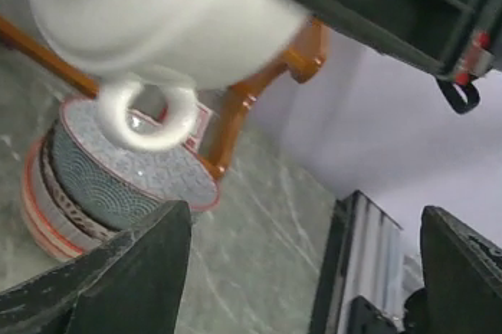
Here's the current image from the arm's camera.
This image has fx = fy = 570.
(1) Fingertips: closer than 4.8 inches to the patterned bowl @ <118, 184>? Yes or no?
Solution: No
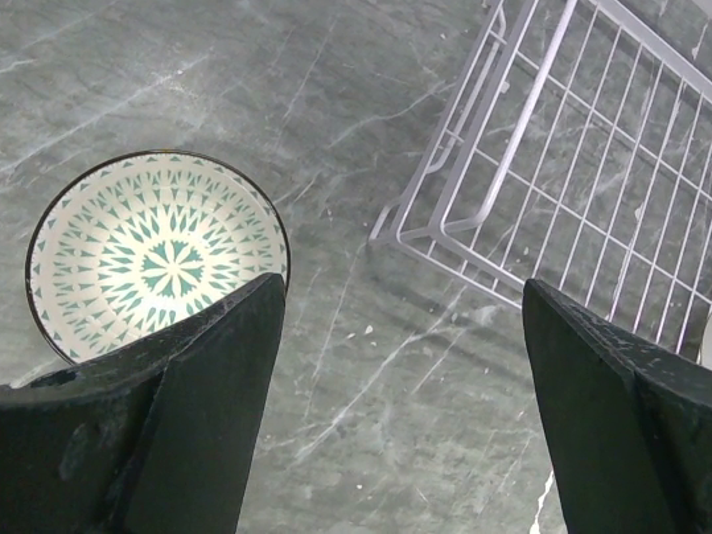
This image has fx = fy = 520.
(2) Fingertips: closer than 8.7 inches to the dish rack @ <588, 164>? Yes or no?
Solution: No
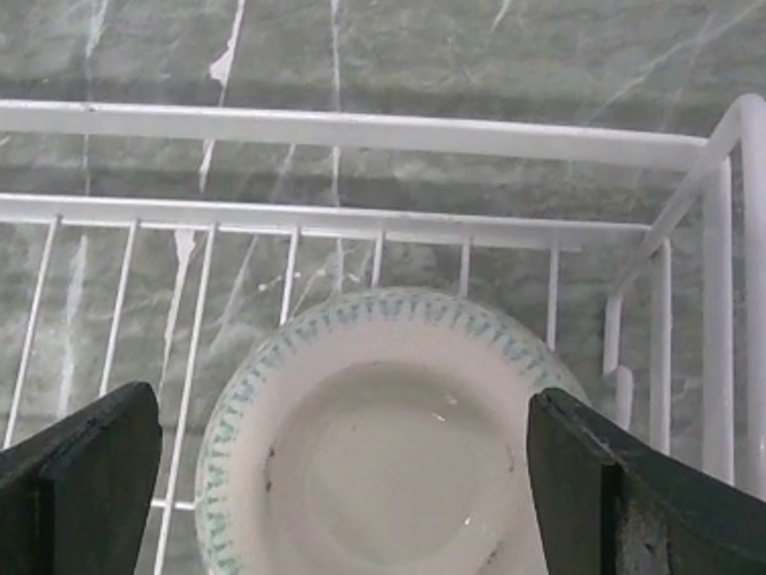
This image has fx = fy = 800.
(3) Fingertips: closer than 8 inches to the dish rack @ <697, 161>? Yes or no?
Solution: Yes
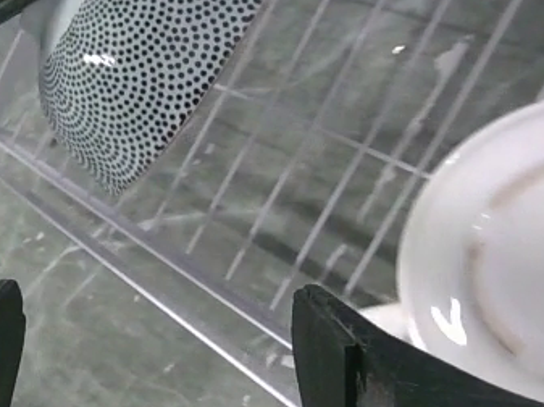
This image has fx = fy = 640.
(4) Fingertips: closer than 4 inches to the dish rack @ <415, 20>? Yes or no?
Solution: No
